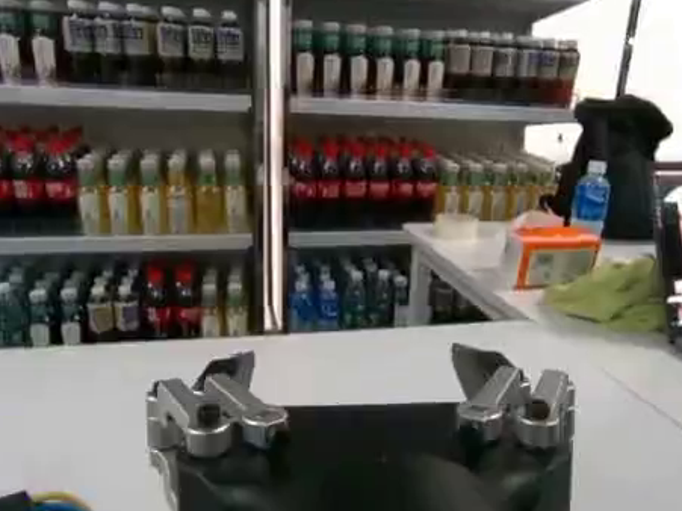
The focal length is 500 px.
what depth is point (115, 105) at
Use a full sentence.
Point (115, 105) appears at a camera distance of 1207 millimeters.
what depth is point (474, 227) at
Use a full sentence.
Point (474, 227) appears at a camera distance of 1165 millimeters.
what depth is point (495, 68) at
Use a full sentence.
Point (495, 68) appears at a camera distance of 1414 millimeters.
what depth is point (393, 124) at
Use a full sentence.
Point (393, 124) appears at a camera distance of 1683 millimeters.
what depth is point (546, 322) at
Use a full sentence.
Point (546, 322) appears at a camera distance of 723 millimeters.
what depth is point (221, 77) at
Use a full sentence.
Point (221, 77) appears at a camera distance of 1300 millimeters.
